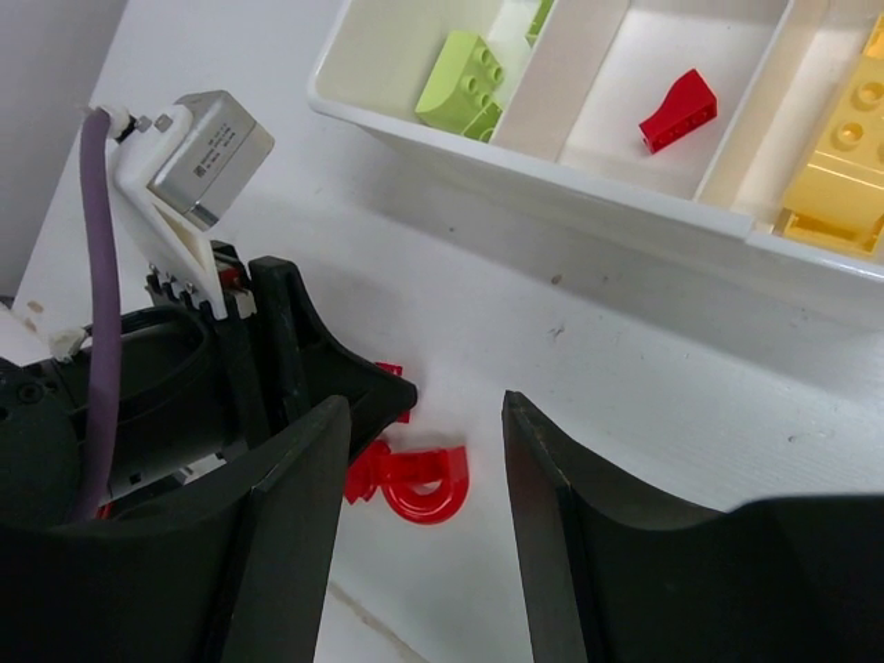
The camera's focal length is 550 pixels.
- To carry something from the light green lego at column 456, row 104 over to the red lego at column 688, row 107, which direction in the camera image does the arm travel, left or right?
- Right
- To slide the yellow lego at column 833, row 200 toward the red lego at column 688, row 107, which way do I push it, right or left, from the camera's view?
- Left
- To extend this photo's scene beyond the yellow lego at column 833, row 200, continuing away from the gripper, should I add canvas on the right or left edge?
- Right
